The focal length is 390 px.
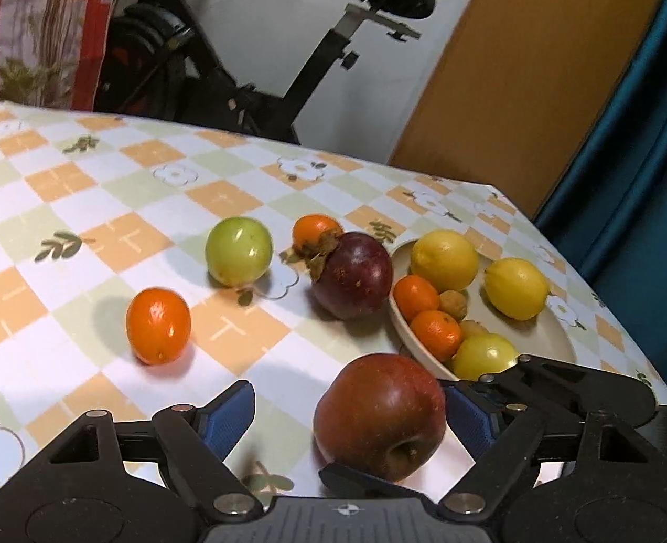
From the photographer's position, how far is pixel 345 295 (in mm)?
251

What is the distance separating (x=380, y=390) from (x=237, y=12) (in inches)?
54.38

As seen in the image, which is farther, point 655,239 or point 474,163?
point 474,163

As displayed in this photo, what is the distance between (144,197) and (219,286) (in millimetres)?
121

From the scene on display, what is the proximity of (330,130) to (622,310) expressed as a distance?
3.514ft

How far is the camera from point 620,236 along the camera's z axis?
0.579 metres

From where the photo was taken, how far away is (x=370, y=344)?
271mm

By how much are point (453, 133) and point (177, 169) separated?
51.5 centimetres

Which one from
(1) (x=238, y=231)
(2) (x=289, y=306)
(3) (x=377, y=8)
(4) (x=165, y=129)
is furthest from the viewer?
(3) (x=377, y=8)

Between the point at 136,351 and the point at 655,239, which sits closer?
the point at 136,351

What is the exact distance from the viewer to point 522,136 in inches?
25.57

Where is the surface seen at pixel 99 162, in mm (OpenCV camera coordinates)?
(-229, -110, 326)

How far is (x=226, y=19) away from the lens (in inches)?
44.21

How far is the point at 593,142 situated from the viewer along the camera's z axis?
605mm

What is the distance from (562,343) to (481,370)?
15.0 centimetres

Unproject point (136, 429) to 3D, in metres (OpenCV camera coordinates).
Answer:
(-0.051, 0.039, 0.086)

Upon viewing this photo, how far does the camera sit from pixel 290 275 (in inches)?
11.73

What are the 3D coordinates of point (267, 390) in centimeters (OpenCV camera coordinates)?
(-3.8, 6.7, 21.3)

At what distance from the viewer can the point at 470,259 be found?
317 millimetres

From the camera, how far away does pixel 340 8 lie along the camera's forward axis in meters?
1.063

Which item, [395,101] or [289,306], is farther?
[395,101]

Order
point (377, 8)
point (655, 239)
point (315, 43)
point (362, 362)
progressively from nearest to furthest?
point (362, 362)
point (655, 239)
point (377, 8)
point (315, 43)

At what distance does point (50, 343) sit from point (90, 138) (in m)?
0.279
